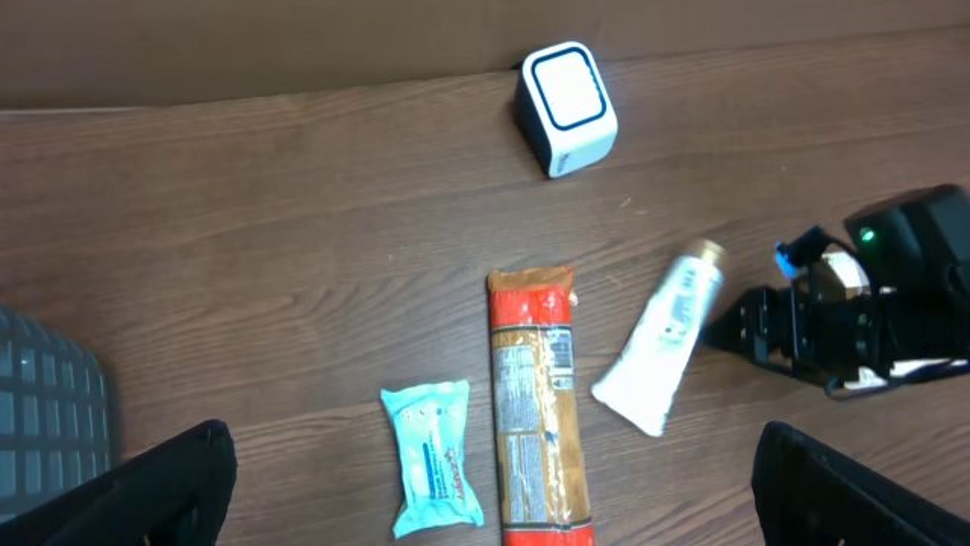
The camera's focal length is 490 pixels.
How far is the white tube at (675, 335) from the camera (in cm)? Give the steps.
True span: about 19.2 cm
Endpoints: (623, 416), (718, 270)
Span in pixels = sqrt((718 - 623)^2 + (416 - 270)^2) = 174 px
Distance from the camera = focal length * true span / span in pixels = 490 * 19.2 / 174 = 54.1 cm
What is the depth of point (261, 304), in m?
0.507
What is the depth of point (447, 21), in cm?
55.8
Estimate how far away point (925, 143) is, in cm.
68.5
